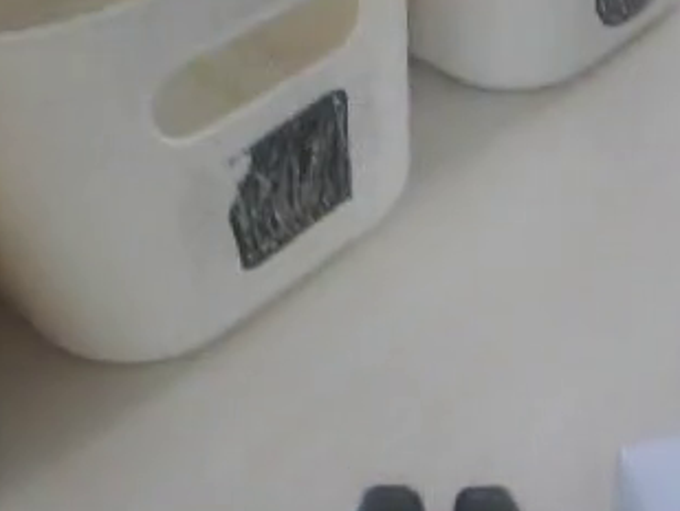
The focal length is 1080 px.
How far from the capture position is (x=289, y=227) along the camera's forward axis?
14.77 inches

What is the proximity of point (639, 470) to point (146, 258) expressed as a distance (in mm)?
184

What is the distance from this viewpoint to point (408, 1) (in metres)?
0.454

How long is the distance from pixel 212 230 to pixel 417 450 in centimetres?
9.6

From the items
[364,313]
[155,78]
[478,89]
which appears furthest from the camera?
[478,89]

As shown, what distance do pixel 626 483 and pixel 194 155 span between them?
17.0 cm

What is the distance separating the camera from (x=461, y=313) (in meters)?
0.384

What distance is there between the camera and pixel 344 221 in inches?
15.70

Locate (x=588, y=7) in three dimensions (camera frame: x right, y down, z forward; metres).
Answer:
(0.102, -0.101, 0.443)

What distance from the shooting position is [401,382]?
14.40 inches

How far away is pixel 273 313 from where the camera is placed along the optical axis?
399 mm

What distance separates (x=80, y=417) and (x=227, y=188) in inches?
3.96

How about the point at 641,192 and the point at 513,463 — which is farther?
the point at 641,192

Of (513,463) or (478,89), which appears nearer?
(513,463)

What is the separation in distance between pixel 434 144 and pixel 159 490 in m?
0.187

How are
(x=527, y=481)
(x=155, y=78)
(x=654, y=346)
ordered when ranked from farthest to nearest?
1. (x=654, y=346)
2. (x=527, y=481)
3. (x=155, y=78)

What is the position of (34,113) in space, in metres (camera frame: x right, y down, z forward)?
(-0.078, -0.036, 0.294)

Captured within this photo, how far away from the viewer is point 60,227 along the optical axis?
329 millimetres

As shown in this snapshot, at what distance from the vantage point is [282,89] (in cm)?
33.8

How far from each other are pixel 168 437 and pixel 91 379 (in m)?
0.042

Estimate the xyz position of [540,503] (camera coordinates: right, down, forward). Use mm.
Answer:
(61, 75, 322)

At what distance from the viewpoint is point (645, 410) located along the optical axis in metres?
0.340

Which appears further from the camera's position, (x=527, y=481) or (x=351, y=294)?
(x=351, y=294)
